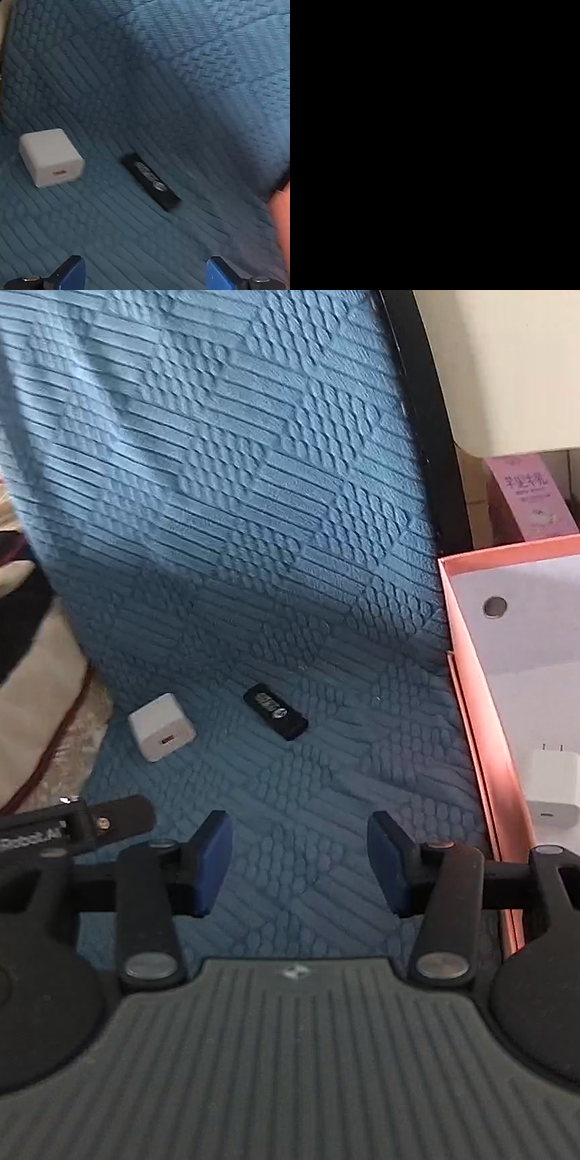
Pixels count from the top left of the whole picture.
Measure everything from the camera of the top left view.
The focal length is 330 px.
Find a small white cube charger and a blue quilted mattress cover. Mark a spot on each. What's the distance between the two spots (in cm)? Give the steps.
Small white cube charger: pixel (52, 158), depth ≈ 28.1 cm
Blue quilted mattress cover: pixel (147, 87), depth ≈ 31.6 cm
Offset across the image ≈ 11.2 cm
Depth offset = 31.6 − 28.1 = 3.5 cm
Distance = √(offset across the image² + depth offset²) = √(11.2² + 3.5²) = 11.7 cm
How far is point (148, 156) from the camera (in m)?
0.35
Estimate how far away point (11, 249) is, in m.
0.23
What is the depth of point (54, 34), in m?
0.28
